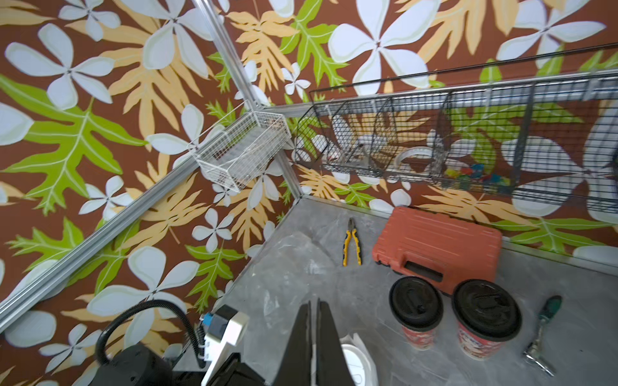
Camera-to-point at column 447, row 48 range in centimetres? Roughly is fine.

38

which is nearer, the point at column 189, row 17 or the point at column 80, row 166

point at column 80, row 166

What's the extra depth of the point at column 137, row 335 beyond the point at column 341, row 351 in centimetres? Roughly is fine.

55

Find the distance between the point at column 326, row 139 and the camera. I need it in centimetres. Roughly is fine.

67

Estimate how far from the lens the point at column 197, row 156 is. I need it in centimetres. Roughly is fine.

64

how far the point at column 326, row 139 from the point at column 80, row 166
I need it in centimetres. Roughly is fine.

60

